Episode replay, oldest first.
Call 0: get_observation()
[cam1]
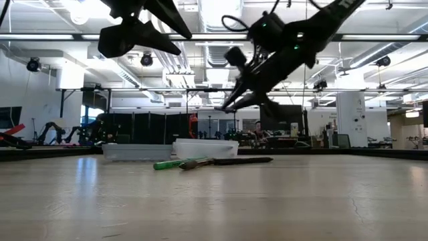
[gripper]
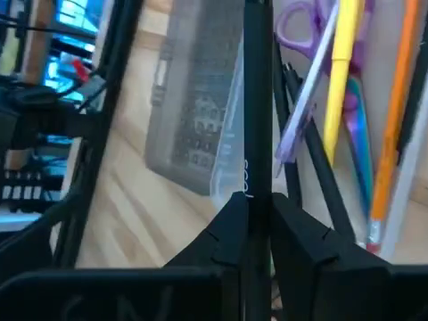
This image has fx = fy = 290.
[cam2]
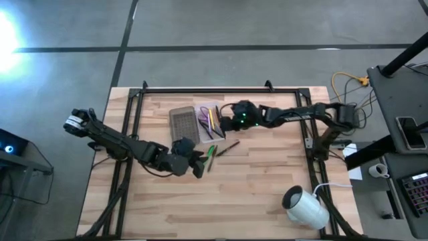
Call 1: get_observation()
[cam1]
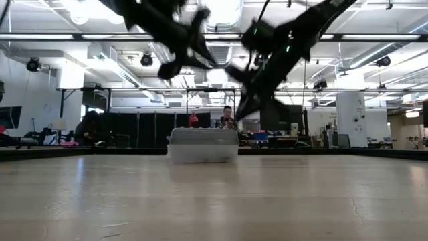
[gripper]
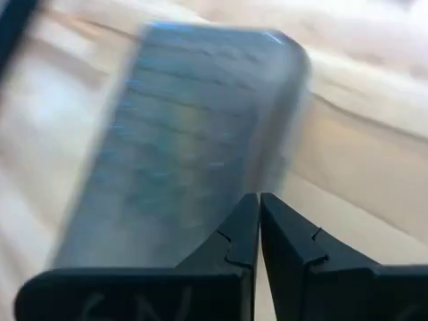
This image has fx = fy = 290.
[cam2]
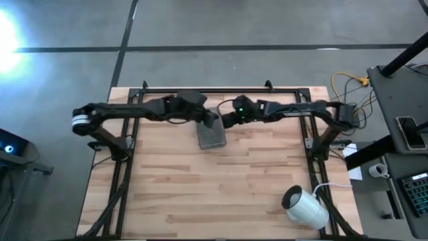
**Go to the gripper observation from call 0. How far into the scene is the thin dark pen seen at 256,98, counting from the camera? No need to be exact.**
10 centimetres.

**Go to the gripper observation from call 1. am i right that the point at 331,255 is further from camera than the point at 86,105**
No

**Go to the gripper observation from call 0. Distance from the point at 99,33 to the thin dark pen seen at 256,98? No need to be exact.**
Best guess: 55 centimetres.

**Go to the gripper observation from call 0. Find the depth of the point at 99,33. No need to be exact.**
Maybe 55 centimetres.

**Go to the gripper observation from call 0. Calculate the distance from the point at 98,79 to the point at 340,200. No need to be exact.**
I'd say 45 centimetres.

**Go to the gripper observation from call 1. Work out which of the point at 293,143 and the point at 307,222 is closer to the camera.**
The point at 307,222 is closer.

